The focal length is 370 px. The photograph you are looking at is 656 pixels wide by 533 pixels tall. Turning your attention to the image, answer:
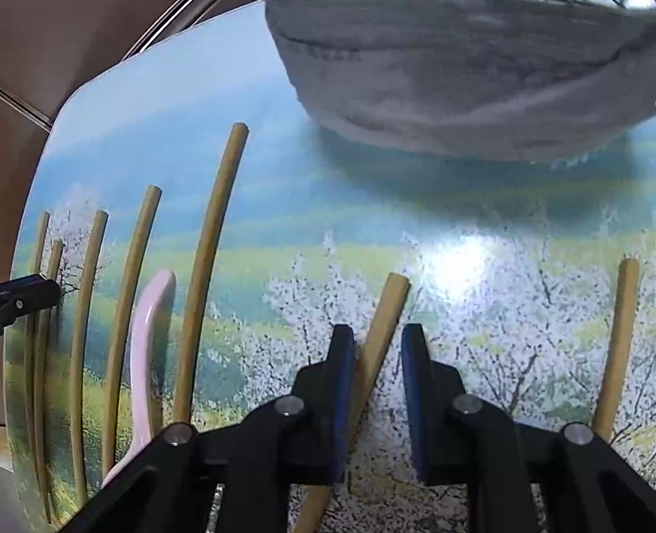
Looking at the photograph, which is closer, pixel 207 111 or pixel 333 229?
pixel 333 229

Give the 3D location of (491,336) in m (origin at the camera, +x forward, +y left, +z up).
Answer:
(0.117, -0.056, -0.025)

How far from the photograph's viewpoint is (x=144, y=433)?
0.483ft

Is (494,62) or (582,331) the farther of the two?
(582,331)

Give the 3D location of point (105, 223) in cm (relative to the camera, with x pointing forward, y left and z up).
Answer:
(20.7, 14.6, 2.4)

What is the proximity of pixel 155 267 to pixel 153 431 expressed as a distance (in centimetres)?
8.4

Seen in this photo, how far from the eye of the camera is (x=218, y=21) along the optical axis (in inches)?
8.85

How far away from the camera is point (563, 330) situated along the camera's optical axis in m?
0.108

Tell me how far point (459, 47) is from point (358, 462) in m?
0.137

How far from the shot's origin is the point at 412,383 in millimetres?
94

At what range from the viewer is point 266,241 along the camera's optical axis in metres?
0.159

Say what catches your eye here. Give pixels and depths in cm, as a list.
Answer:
- grey cloth (467,91): 8.2 cm
- slanted wooden chopstick (383,331): 12.9 cm

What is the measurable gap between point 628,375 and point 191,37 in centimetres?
33.6

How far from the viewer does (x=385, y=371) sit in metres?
0.128

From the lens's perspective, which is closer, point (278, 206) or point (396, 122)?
point (396, 122)

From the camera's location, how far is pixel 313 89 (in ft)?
0.368

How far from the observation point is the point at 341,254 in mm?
145

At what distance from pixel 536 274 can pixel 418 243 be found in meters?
0.046
